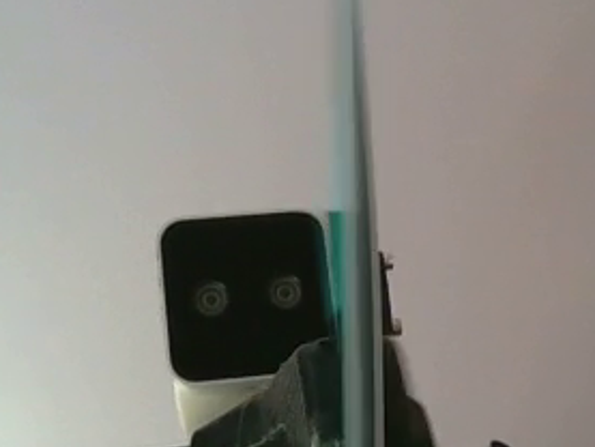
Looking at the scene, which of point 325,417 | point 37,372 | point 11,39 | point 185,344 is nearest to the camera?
point 325,417

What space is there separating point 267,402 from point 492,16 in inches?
27.32

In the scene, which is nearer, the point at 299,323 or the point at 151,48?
the point at 299,323

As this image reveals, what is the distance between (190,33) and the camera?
768 millimetres

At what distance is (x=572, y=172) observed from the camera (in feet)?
2.458

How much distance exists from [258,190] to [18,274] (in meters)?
0.214

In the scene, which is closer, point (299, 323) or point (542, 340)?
point (299, 323)

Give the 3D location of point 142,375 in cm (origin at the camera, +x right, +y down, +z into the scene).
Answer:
(-13.0, 12.9, 71.4)

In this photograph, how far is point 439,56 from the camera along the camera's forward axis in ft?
2.519

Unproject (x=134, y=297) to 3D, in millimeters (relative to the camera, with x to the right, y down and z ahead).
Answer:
(-137, 64, 725)

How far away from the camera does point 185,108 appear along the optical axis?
755 millimetres

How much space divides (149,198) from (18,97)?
0.140 metres

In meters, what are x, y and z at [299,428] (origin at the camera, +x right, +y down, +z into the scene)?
(0.000, 0.028, 0.114)

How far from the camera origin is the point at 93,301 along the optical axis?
0.724 metres

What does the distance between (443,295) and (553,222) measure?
11.8 centimetres

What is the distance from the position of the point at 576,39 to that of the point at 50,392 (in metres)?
0.556

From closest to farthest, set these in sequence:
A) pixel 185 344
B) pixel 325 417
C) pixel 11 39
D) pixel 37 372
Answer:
pixel 325 417, pixel 185 344, pixel 37 372, pixel 11 39

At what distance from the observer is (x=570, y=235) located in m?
0.739

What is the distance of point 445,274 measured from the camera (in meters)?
0.732

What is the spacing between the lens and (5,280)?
0.726m

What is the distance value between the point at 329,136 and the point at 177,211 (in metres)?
0.147

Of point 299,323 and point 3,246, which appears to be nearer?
point 299,323

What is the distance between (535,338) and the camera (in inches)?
28.45
